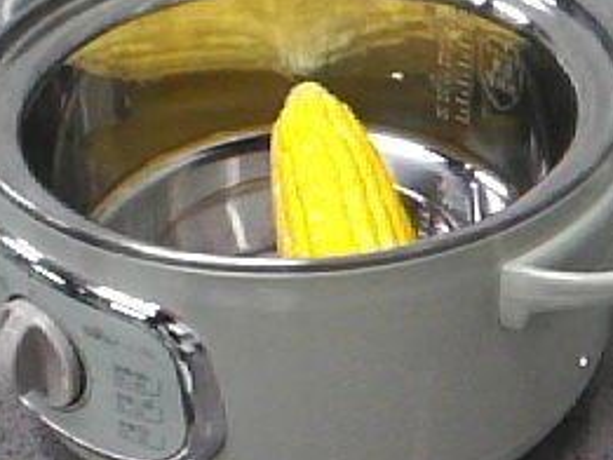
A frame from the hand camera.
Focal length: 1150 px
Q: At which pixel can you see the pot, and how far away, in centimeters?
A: (329, 381), 35 cm
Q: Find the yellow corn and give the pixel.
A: (334, 177)
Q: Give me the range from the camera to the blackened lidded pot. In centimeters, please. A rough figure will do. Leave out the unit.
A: not in view
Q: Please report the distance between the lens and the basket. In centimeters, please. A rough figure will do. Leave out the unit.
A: no basket in view
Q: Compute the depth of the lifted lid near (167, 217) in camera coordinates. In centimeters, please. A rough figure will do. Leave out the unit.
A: not in frame
